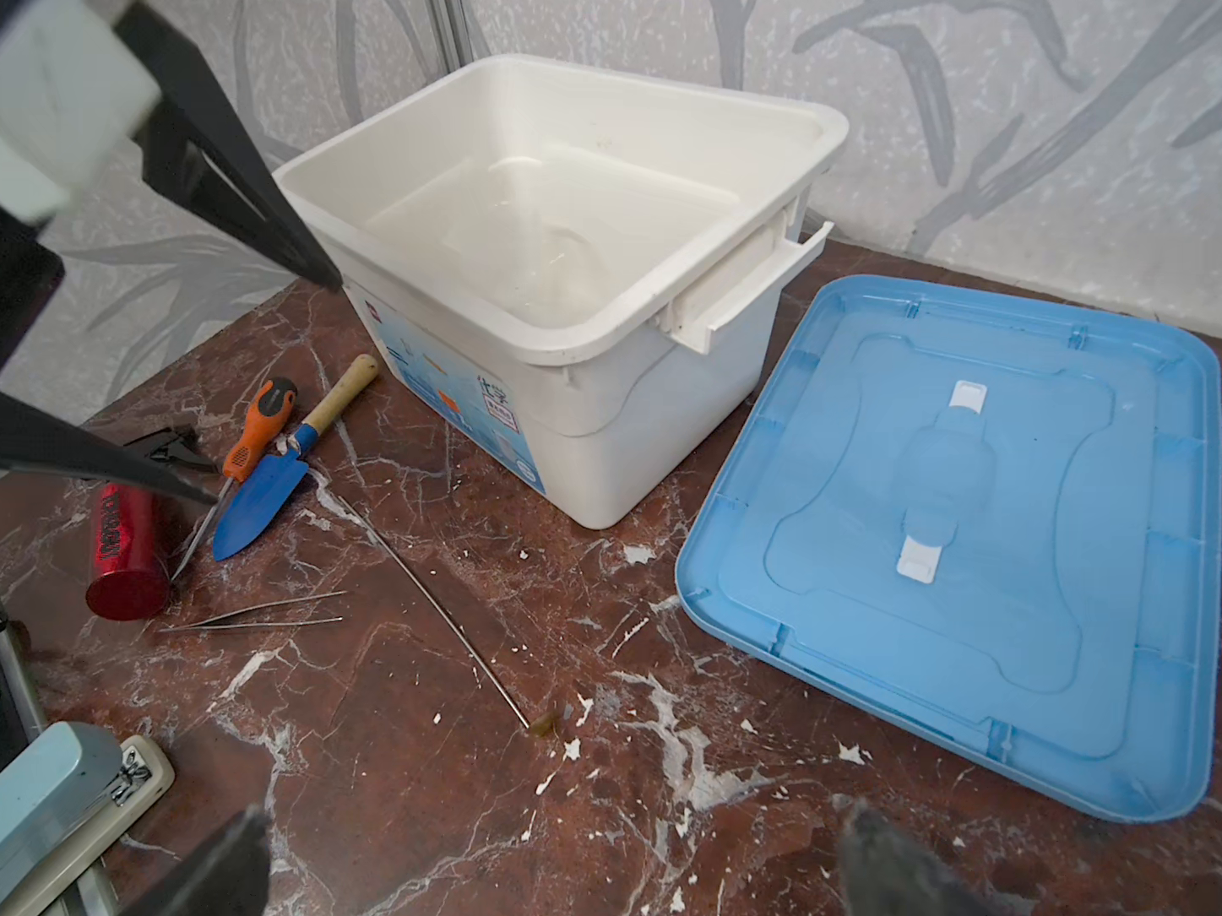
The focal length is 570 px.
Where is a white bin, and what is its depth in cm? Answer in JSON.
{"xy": [555, 219], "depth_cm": 52.6}
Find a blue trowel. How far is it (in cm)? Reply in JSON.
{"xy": [285, 469], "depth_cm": 47.5}
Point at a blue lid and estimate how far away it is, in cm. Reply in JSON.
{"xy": [954, 543], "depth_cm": 33.7}
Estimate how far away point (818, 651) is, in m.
0.32
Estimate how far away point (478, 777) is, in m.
0.32
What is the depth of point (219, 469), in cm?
50.3
